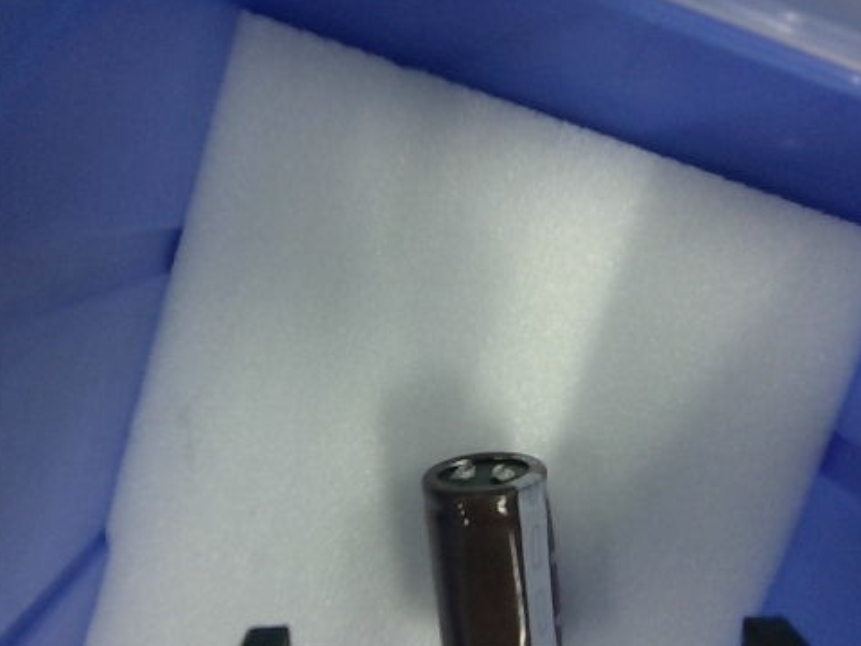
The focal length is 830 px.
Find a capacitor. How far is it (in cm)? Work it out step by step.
Position in the image: (488, 506)
Endpoints: (435, 579), (555, 566)
Apparent span = sqrt((555 - 435)**2 + (579 - 566)**2) = 121 px
Actual span ~ 3.1 cm
Depth = focal length * actual span / apparent span = 830 * 3.1 / 121 = 21.3 cm
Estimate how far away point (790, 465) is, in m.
0.228
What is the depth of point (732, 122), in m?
0.192
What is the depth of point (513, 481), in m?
0.205
